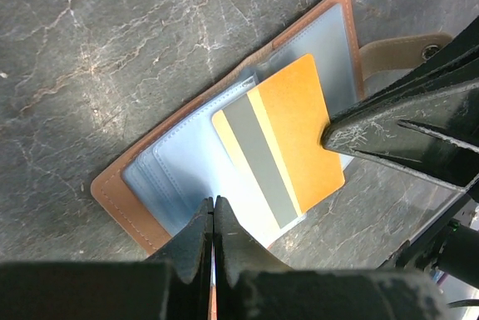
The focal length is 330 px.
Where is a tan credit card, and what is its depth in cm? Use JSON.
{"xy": [269, 130], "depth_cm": 15.3}
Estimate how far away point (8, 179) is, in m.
0.11
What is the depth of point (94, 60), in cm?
11.0
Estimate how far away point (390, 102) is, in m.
0.16
